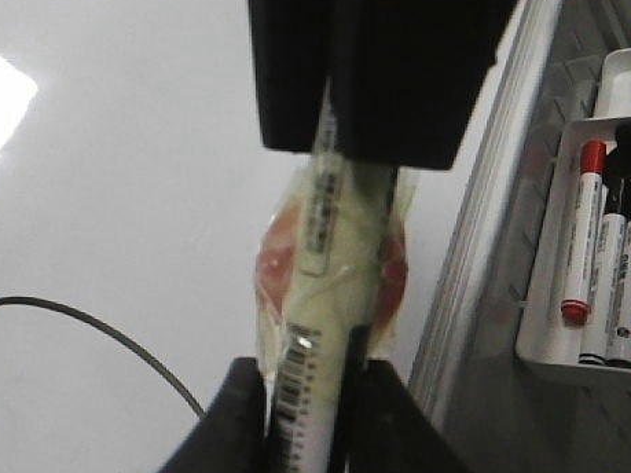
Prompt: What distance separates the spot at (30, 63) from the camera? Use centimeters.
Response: 28

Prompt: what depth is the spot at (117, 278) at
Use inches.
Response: 10

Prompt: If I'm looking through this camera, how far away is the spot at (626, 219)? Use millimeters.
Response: 440

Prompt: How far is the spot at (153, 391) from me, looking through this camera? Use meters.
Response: 0.24

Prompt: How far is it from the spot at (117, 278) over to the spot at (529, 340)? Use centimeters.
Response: 26

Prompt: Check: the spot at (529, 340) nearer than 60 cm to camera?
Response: yes

